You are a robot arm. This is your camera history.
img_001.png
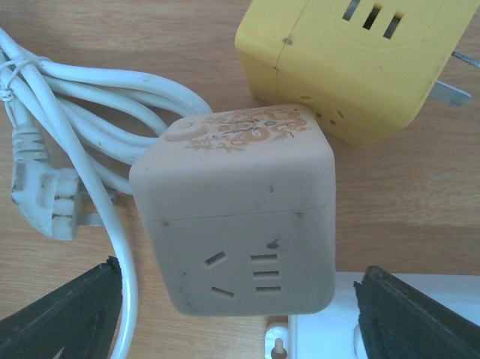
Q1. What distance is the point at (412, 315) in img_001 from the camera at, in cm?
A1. It's roughly 6.5 cm from the lens.

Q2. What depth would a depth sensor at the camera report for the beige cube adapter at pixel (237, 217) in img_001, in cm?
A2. It's roughly 7.8 cm from the lens.

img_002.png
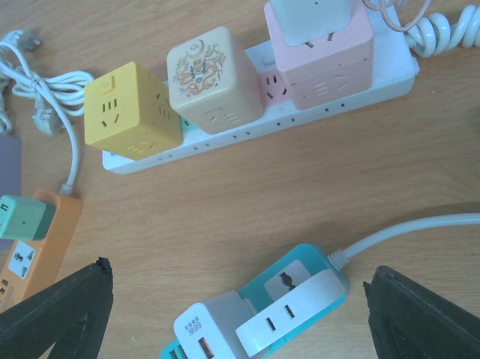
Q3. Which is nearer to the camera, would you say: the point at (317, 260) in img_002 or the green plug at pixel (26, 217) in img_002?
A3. The point at (317, 260) in img_002, by the look of it.

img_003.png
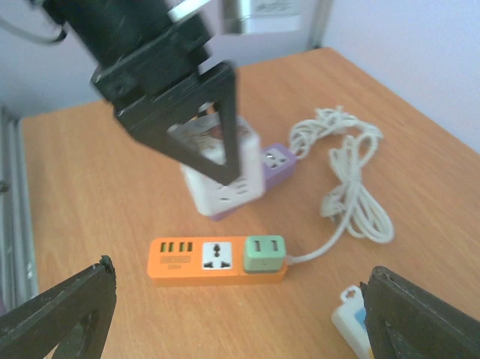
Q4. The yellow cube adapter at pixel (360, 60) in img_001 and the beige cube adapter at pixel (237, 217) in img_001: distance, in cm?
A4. It's about 5.6 cm.

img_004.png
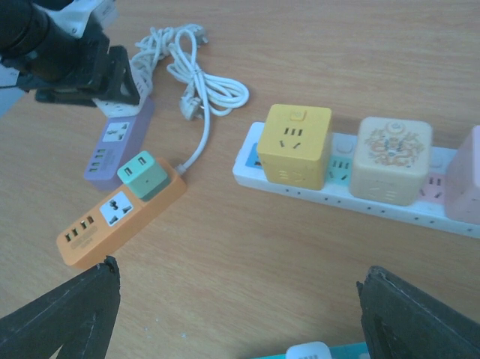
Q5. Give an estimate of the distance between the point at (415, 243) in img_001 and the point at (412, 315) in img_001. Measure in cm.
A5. Straight line: 8.1 cm.

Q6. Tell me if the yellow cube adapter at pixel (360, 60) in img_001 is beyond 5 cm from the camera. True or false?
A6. true

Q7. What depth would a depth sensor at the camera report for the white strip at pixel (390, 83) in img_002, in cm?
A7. It's roughly 21.8 cm from the lens.

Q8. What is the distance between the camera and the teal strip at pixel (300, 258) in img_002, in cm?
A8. Roughly 21.3 cm from the viewpoint.

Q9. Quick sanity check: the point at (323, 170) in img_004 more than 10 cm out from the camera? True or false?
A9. true

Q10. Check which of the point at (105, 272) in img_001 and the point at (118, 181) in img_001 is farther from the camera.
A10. The point at (118, 181) in img_001 is more distant.

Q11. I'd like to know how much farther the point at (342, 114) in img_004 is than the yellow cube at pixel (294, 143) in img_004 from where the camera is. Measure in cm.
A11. 11.3 cm behind.

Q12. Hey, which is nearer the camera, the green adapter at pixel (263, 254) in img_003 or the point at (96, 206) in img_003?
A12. The green adapter at pixel (263, 254) in img_003, I think.

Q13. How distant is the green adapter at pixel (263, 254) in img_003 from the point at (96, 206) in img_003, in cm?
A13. Approximately 25.5 cm.

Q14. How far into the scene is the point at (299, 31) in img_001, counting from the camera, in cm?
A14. Looks like 8.6 cm.

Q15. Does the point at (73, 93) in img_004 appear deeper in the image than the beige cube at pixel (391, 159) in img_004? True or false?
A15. true

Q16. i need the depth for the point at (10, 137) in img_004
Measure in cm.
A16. Estimated at 52.1 cm.

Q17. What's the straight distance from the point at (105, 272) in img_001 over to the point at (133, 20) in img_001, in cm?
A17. About 13.4 cm.

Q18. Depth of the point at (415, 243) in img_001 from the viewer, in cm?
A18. Estimated at 13.5 cm.

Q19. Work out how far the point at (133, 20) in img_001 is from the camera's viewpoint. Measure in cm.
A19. Roughly 15.6 cm.

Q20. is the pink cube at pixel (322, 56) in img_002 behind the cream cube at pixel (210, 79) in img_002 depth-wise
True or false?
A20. false

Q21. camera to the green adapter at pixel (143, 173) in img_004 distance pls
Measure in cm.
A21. Roughly 31.0 cm from the viewpoint.

